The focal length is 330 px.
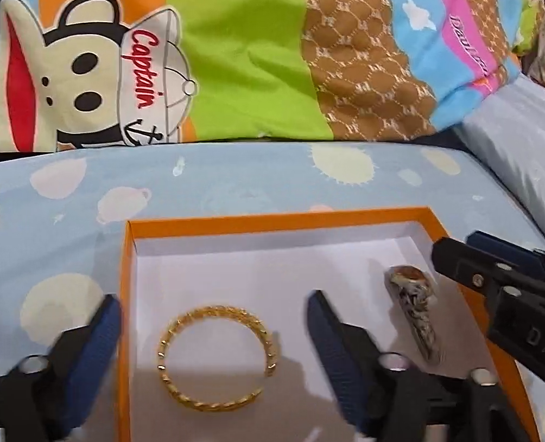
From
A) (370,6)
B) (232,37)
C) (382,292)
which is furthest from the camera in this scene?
(370,6)

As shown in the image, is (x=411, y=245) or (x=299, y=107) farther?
(x=299, y=107)

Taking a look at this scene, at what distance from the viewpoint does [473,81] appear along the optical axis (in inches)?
16.11

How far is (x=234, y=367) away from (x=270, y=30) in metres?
0.320

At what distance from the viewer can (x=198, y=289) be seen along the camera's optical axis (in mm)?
181

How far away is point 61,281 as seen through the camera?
0.533 ft

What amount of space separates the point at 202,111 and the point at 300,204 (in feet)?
0.485

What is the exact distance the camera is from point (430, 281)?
0.217 metres

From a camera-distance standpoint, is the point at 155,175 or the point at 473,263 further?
the point at 155,175

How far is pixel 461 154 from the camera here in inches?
14.52

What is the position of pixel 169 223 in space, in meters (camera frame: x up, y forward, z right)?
(-0.001, 0.177, -0.056)

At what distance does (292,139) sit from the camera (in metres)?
0.343

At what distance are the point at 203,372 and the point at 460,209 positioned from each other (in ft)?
0.877

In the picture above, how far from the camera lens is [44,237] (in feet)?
0.586

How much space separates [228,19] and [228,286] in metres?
0.264

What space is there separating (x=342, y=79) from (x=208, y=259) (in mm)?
261

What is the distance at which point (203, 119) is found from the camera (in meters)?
0.314

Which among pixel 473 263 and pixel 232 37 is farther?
pixel 232 37

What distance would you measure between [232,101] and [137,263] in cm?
21.4

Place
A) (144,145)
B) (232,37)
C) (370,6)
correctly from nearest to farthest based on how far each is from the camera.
(144,145) < (232,37) < (370,6)

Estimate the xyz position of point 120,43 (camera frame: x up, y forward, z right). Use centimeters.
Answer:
(17.3, 26.4, -14.0)

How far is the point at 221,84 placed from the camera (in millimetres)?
325

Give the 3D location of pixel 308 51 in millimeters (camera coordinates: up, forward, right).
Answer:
(189, 343, 47)
